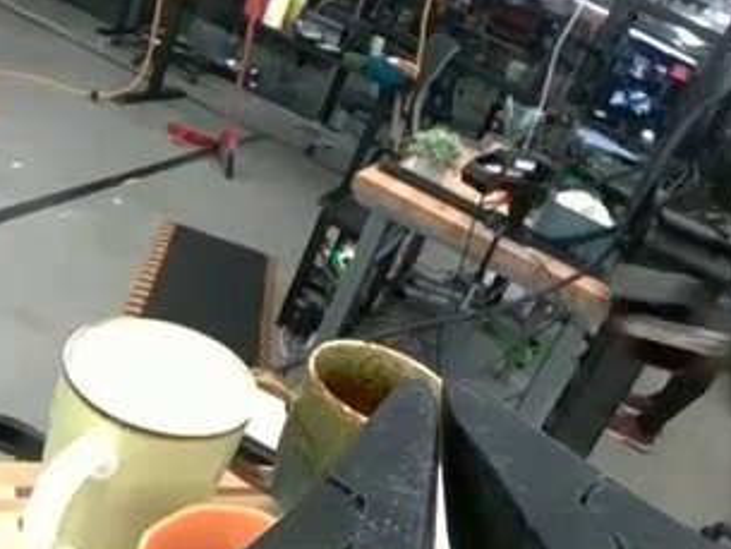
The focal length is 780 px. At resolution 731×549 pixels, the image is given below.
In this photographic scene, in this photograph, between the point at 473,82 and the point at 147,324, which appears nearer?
the point at 147,324

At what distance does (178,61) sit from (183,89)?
0.201 meters

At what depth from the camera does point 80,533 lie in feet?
1.196

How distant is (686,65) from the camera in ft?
11.796

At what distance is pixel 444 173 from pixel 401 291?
72.7cm

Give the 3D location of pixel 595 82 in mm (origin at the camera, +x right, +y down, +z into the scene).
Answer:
(1037, -862, 3488)

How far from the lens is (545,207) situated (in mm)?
2101

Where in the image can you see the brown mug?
(360,391)

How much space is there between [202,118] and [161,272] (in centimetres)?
234.8

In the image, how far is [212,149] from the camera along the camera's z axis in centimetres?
469.7

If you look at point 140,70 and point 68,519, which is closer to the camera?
point 68,519

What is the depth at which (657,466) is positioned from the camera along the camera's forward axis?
10.530 ft

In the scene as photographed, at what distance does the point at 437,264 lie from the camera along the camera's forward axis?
119.53 inches

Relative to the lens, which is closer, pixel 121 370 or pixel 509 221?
pixel 121 370

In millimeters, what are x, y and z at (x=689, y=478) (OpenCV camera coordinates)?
(1354, 852, 3220)

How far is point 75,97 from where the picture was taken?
15.154ft

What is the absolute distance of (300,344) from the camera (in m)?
2.679

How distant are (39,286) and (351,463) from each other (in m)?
2.755
